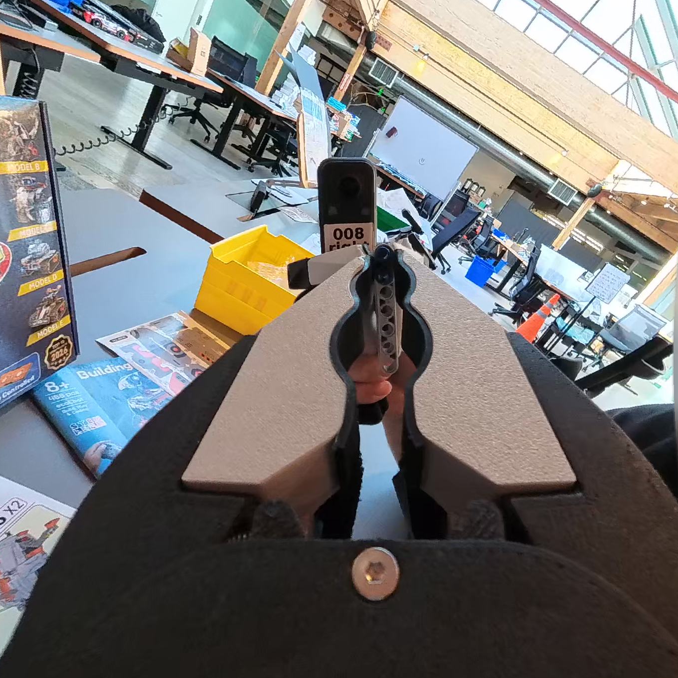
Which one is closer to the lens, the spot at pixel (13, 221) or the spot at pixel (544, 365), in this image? The spot at pixel (544, 365).
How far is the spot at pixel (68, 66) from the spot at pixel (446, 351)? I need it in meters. About 5.570 m.
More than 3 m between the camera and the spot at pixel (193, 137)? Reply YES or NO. YES.
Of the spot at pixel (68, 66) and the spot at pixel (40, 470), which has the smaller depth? The spot at pixel (40, 470).
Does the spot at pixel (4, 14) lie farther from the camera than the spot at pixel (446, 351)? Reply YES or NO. YES.
